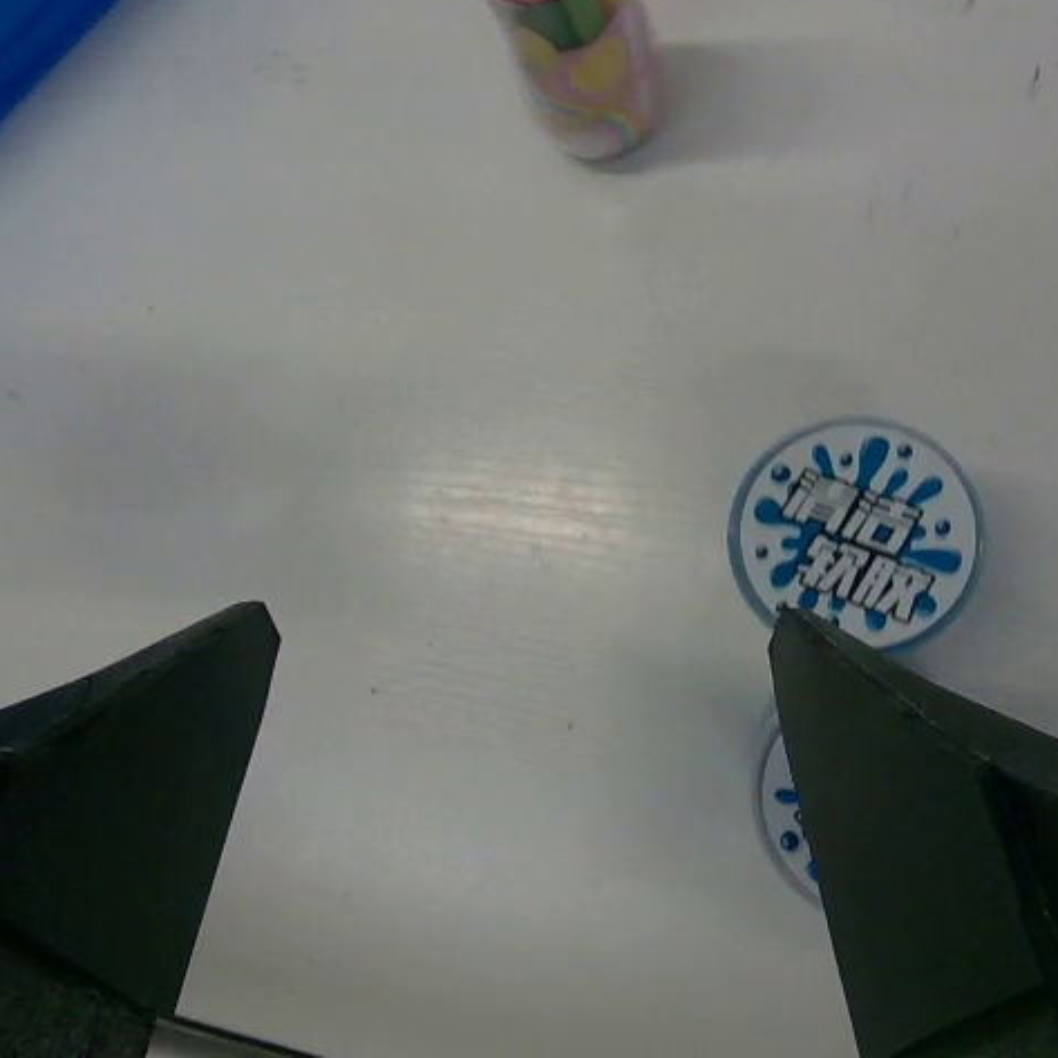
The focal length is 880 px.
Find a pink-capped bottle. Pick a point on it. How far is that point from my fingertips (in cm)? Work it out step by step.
Where the fingertips would meet: at (517, 627), depth ≈ 14.9 cm
Pink-capped bottle: at (580, 39), depth ≈ 25.2 cm
Ahead = object depth - fingertip depth = 25.2 - 14.9 = 10.3 cm
Right of the fingertips ≈ 1.4 cm
Down from the fingertips ≈ -15.7 cm
Straight-line distance = √(ahead² + right² + down²) = √(10.3² + 1.4² + (-15.7)²) = 18.8 cm
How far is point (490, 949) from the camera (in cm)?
30.9
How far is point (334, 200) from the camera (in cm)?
34.9
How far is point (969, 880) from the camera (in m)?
0.078
